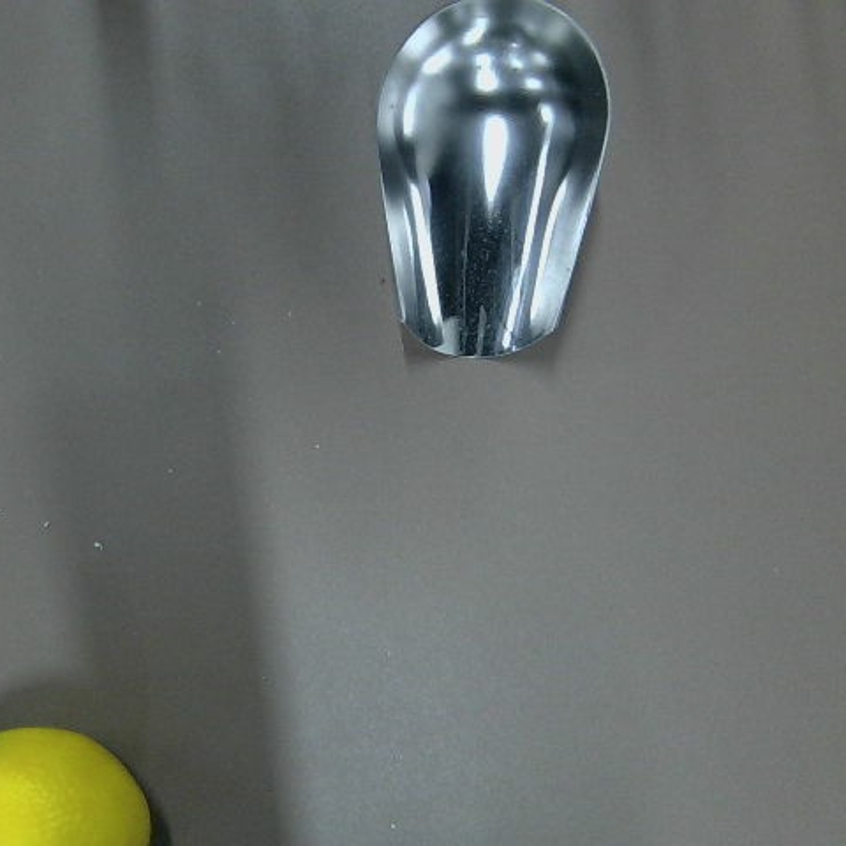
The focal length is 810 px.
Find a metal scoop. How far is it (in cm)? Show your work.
Location: (494, 101)
Edge pixels: (383, 178), (596, 178)
Apparent span = 596 − 383 = 213 px
Actual span ≈ 9.2 cm
Depth = focal length × actual span ÷ apparent span = 810 × 9.2 ÷ 213 = 35.0 cm
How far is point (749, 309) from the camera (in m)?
0.37
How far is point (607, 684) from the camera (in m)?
0.38
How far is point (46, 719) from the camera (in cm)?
39.1
